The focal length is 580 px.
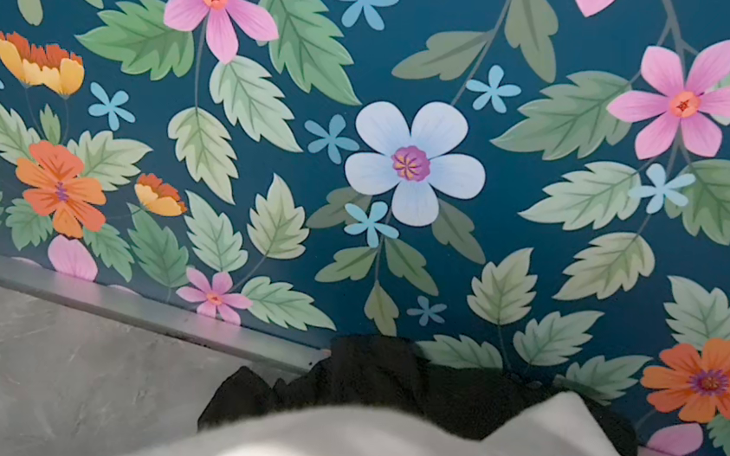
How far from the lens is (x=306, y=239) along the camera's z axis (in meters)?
0.422

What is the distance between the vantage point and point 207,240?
445mm

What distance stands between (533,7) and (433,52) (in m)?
0.057

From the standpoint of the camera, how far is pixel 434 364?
18.31 inches

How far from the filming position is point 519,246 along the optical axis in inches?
15.23

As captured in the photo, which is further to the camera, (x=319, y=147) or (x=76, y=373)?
(x=76, y=373)

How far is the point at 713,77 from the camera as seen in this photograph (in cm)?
29.1

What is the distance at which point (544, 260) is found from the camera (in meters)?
0.389

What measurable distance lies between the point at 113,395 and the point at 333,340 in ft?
0.532

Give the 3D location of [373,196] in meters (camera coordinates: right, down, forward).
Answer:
(0.007, -0.021, 0.386)

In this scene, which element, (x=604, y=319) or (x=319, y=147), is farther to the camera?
(x=604, y=319)

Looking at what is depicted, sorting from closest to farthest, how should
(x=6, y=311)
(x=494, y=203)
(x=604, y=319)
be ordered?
(x=494, y=203) < (x=604, y=319) < (x=6, y=311)

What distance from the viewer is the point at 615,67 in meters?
0.299

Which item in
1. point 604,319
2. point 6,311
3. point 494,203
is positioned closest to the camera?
point 494,203

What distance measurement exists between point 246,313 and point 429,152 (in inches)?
8.54

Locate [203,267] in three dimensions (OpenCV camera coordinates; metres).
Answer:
(-0.125, 0.028, 0.463)

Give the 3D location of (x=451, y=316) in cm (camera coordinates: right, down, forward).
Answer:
(6.6, 6.0, 43.9)

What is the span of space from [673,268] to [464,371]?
166mm

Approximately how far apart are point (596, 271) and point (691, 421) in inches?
6.43

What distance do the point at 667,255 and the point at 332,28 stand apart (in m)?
0.244

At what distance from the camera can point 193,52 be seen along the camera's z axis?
34.7 centimetres

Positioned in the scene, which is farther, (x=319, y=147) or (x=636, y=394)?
(x=636, y=394)

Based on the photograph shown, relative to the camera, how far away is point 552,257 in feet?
1.268
